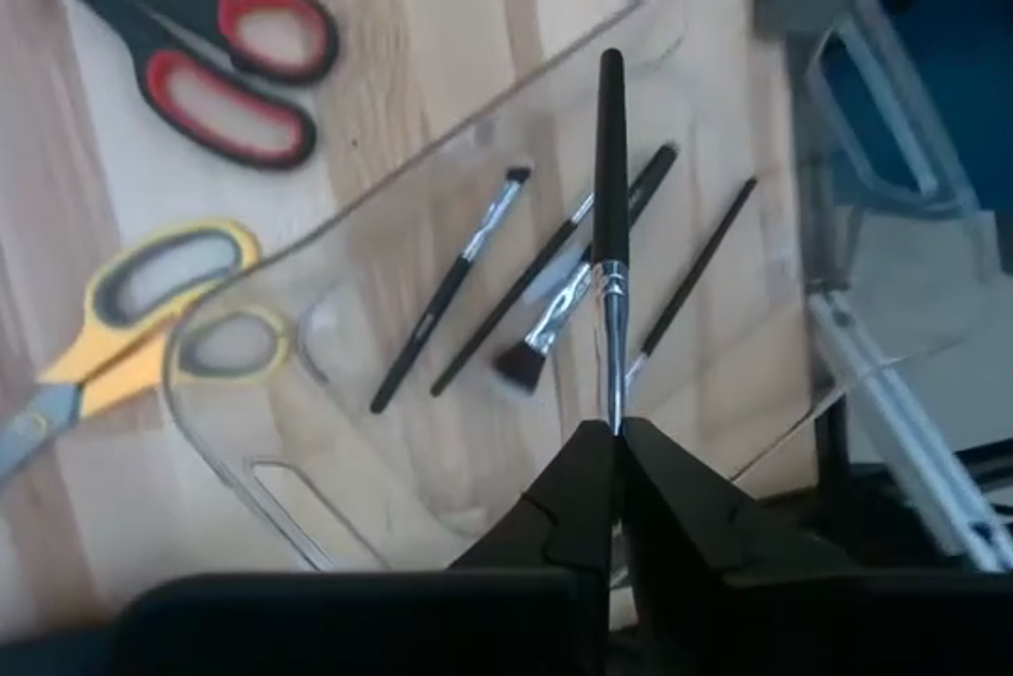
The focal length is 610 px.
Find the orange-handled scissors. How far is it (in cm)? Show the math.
Pixel: (107, 367)
Edges: (6, 478), (215, 219)
Size in pixels = √((215 − 6)² + (478 − 219)²) = 333 px
Physical size ≈ 14.1 cm
Distance = focal length × physical size ÷ size in pixels = 610 × 14.1 ÷ 333 = 25.8 cm
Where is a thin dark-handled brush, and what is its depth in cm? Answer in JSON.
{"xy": [520, 359], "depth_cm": 29.3}
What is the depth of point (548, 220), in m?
0.292
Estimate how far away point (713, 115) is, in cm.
30.4
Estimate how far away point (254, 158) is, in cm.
25.8
